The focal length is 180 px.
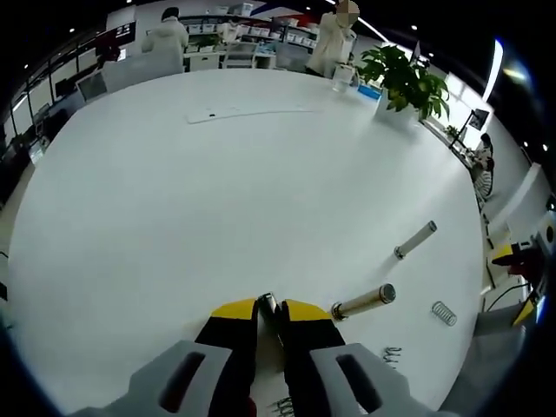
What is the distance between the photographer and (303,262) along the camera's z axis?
151mm

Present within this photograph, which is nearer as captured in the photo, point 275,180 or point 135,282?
point 135,282

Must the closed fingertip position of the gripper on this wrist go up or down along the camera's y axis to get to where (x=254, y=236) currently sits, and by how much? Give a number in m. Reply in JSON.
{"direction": "up", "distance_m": 0.041}

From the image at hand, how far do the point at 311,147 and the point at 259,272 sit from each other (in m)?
0.211

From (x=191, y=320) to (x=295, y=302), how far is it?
0.247ft

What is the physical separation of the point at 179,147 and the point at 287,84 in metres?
0.538

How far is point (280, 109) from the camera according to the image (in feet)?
1.138

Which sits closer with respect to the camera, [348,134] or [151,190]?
[151,190]

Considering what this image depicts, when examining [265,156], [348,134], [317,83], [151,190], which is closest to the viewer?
[151,190]

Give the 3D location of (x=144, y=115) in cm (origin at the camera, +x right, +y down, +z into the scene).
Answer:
(-27.3, -21.5, 27.3)

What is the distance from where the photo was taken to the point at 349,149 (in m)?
0.293

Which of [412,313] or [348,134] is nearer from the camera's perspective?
[412,313]

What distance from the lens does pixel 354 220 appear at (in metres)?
0.191

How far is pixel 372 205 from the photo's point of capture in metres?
0.213

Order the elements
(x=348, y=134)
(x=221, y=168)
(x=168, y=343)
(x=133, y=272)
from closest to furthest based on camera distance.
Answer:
(x=168, y=343) → (x=133, y=272) → (x=221, y=168) → (x=348, y=134)

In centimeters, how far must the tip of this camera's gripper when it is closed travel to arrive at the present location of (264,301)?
1.0

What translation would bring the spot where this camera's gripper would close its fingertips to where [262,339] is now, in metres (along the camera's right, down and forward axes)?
(-0.011, 0.028, -0.008)

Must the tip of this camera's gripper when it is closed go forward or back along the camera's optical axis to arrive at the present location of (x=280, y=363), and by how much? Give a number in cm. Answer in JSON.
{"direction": "back", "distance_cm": 1.8}

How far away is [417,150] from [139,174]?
0.724 metres

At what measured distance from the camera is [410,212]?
226 mm

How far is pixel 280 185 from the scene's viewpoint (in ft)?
0.662

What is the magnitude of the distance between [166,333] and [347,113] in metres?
0.613

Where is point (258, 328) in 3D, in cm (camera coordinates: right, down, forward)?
(-1.0, 7.9, 11.1)

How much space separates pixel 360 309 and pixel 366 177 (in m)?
0.210

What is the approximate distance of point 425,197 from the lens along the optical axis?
10.55 inches

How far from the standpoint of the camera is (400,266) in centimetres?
16.4

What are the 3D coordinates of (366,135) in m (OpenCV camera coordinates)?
(0.222, -0.192, 0.366)
